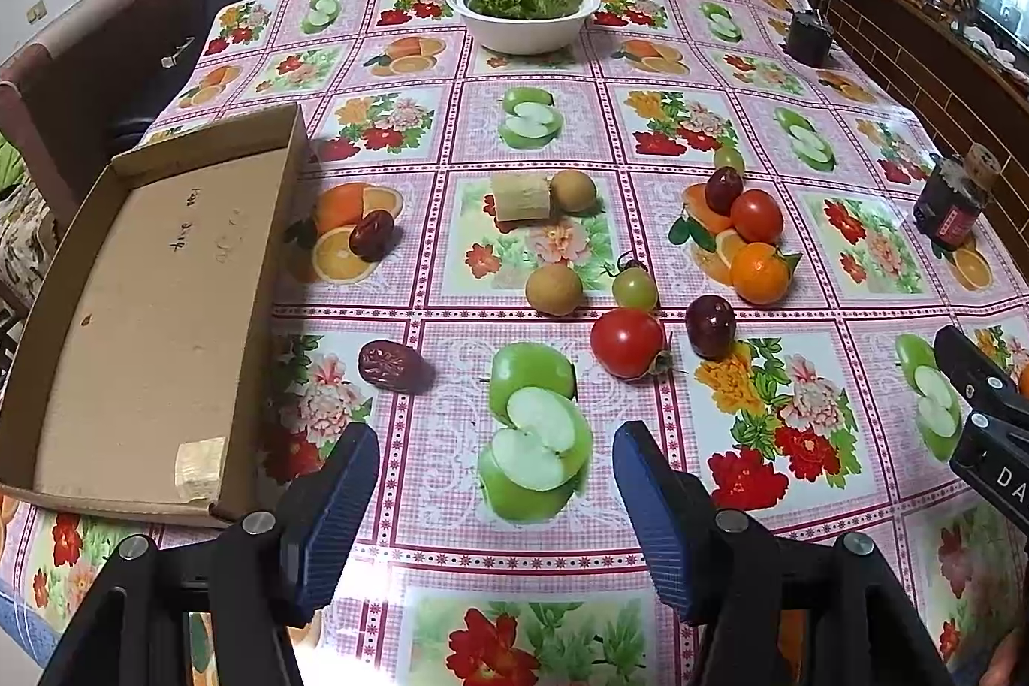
To approach the red tomato @ (628, 340) from the side facing the wrinkled red date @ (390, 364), do I come in from the right or left, in the camera view?
Left.
To shift the view from the wrinkled red date toward the red tomato @ (628, 340), should the camera pan left or right?
Right.
